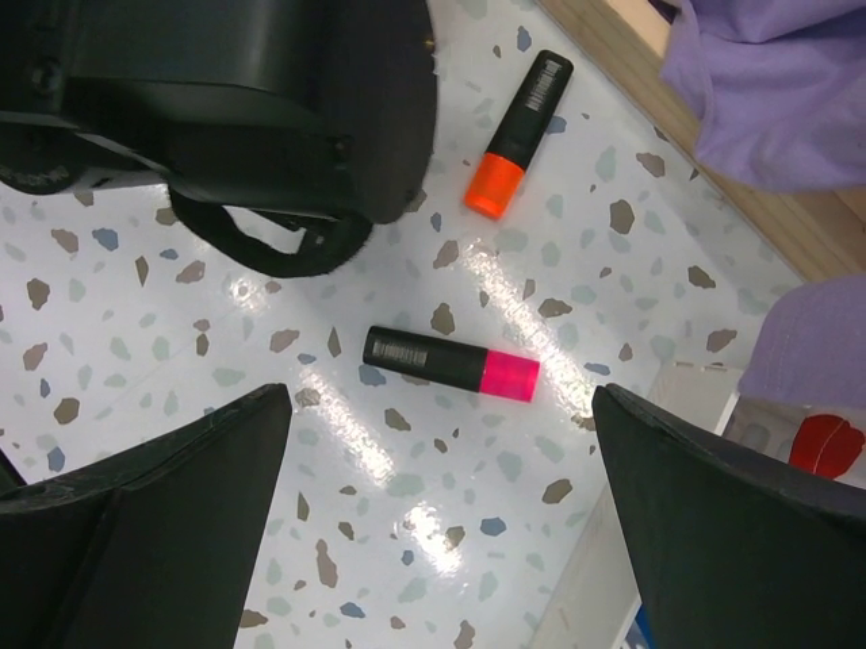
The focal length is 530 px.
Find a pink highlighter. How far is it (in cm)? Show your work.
Location: (462, 365)
Edge pixels: (365, 341), (535, 384)
Size in the image = √((535 - 365)² + (384 - 341)²) = 175 px
True size ≈ 10.4 cm
Depth = focal length · true size / size in the image = 530 · 10.4 / 175 = 31.5 cm
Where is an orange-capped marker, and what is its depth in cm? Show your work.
Location: (521, 129)
Edge pixels: (480, 213), (557, 55)
Size in the image = √((557 - 480)² + (213 - 55)²) = 176 px
True size ≈ 10.6 cm
Depth = focal length · true size / size in the image = 530 · 10.6 / 176 = 31.9 cm
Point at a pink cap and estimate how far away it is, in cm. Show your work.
Location: (509, 377)
Edge pixels: (485, 371), (535, 382)
Size in the image = √((535 - 485)² + (382 - 371)²) = 51 px
True size ≈ 3.0 cm
Depth = focal length · true size / size in the image = 530 · 3.0 / 51 = 31.2 cm
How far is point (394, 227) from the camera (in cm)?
33.2
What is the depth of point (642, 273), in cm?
33.0
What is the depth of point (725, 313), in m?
0.329
